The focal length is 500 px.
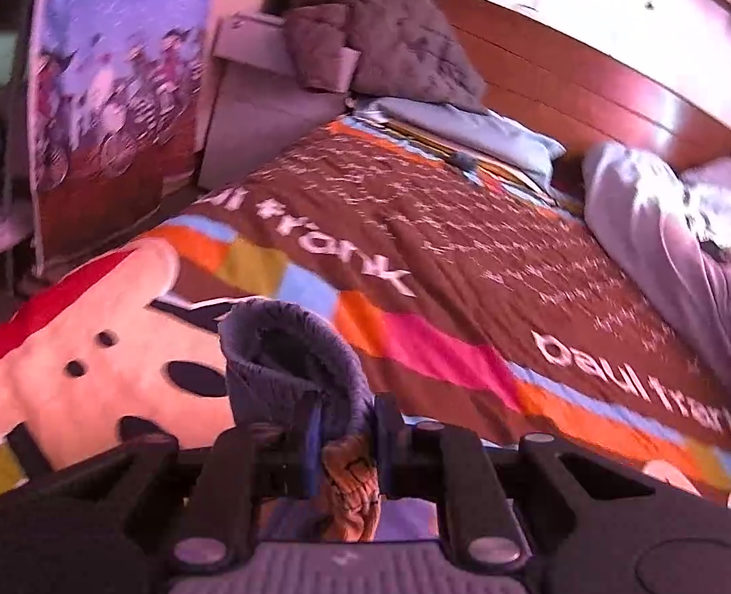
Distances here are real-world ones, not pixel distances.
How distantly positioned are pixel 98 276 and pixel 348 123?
1.068 metres

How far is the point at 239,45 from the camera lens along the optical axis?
1.302m

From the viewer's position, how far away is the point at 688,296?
2.720ft

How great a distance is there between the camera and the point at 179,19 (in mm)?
910

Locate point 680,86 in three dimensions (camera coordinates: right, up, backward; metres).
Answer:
(1.309, 0.852, -1.642)

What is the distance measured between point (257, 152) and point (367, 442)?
58.27 inches

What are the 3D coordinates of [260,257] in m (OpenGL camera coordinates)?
(-0.108, 0.041, -0.512)

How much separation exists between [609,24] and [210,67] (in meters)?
1.504

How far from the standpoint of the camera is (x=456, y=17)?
1.627 meters

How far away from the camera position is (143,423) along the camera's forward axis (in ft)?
0.906

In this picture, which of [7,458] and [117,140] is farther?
[117,140]

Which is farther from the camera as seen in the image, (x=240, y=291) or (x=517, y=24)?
(x=517, y=24)

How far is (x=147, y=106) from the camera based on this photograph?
3.081 ft

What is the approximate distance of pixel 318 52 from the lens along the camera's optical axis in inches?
48.66

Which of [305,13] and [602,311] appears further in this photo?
[305,13]

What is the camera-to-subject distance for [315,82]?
127.5 centimetres

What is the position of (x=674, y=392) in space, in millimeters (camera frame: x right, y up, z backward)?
(447, -140, -618)

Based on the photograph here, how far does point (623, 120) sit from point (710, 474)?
1607 mm

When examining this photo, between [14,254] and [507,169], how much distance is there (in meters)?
1.333

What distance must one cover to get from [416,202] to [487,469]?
0.878 meters

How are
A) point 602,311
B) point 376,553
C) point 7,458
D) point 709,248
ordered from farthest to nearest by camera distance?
point 709,248, point 602,311, point 7,458, point 376,553

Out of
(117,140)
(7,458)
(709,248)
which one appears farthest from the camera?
(709,248)

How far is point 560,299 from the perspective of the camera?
0.760 metres
